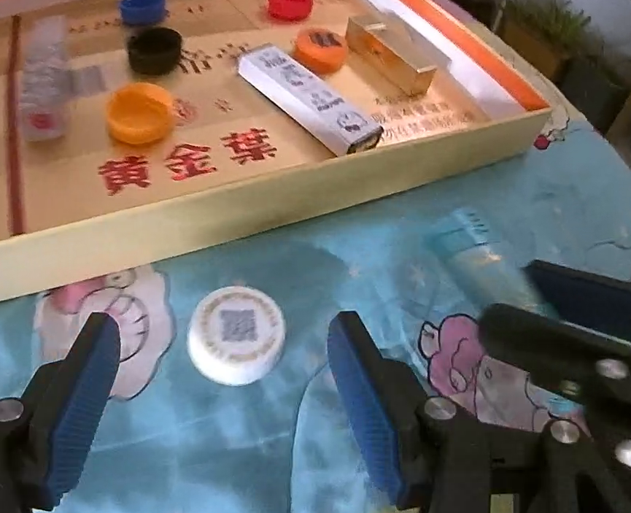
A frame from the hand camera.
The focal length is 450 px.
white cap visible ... Yes.
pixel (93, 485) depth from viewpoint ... 106 mm.
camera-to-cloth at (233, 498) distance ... 116 mm.
